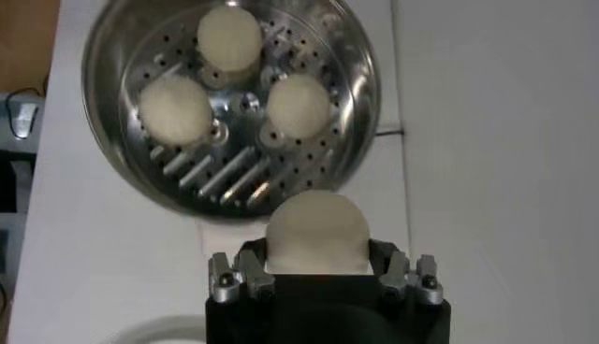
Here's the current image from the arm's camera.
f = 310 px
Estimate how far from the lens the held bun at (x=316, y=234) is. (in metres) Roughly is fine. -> 0.22 m
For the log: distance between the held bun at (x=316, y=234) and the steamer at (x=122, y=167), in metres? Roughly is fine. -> 0.19 m
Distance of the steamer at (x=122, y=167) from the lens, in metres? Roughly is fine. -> 0.27 m
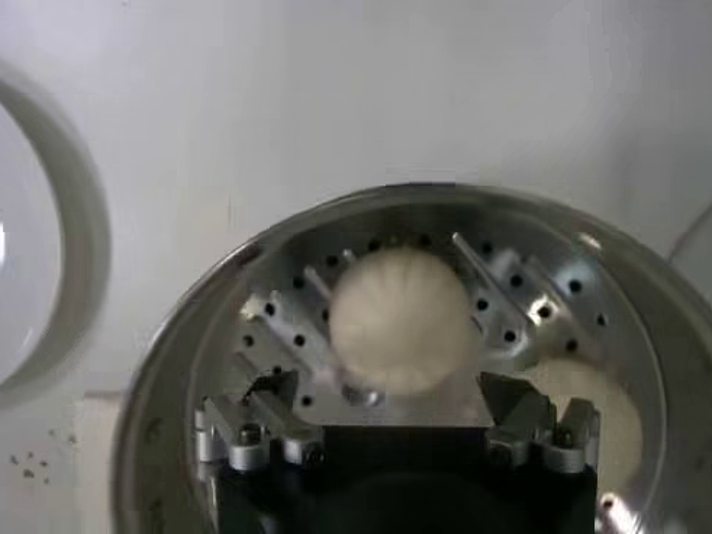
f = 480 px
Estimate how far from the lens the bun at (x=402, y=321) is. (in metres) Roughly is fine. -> 0.22 m
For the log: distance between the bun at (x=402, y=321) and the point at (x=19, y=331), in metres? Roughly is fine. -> 0.38 m
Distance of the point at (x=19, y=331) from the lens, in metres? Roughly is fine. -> 0.43 m
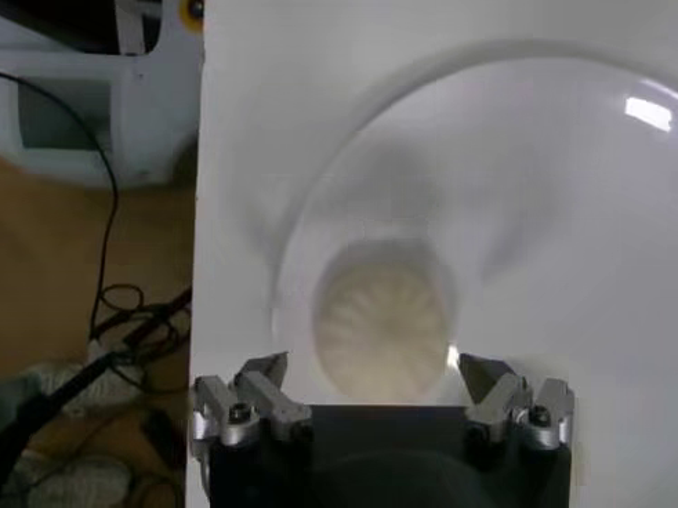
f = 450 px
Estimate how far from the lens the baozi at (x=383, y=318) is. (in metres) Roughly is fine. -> 0.24 m
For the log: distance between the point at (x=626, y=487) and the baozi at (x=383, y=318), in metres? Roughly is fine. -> 0.20 m
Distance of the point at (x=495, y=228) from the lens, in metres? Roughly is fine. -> 0.28 m
